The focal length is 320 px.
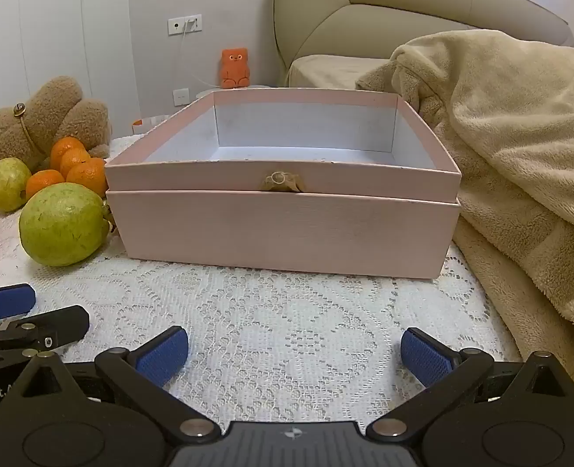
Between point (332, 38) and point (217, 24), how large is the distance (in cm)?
64.3

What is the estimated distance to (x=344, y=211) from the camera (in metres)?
0.174

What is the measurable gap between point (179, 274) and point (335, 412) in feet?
0.414

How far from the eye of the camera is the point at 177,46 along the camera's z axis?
1.562 meters

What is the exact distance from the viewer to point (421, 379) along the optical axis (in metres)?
0.110

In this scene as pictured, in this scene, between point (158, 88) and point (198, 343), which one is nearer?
point (198, 343)

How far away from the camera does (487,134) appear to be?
0.204m

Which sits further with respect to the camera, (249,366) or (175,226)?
(175,226)

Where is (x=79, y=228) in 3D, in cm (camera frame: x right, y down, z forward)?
(-14.2, -0.6, 19.5)

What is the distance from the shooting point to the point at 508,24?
1.314 meters

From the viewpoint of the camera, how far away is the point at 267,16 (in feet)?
4.914

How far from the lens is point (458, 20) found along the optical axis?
1.323 m

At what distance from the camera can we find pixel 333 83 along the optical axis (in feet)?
2.581

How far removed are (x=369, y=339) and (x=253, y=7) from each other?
183.2 cm

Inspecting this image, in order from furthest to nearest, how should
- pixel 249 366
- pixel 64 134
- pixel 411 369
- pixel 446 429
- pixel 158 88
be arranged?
pixel 158 88 > pixel 64 134 > pixel 249 366 > pixel 411 369 > pixel 446 429

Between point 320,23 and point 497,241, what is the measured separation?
5.007 feet

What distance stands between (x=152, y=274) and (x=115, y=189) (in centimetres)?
6.0

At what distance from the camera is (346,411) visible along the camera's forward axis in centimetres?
12.6

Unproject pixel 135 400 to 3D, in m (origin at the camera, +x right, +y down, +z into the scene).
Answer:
(-0.033, 0.035, 0.059)

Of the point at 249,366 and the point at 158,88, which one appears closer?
the point at 249,366

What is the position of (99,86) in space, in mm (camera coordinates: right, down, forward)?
(-857, -689, 1238)

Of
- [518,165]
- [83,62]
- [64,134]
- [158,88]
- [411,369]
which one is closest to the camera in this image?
[411,369]

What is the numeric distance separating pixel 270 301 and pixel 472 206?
151 mm
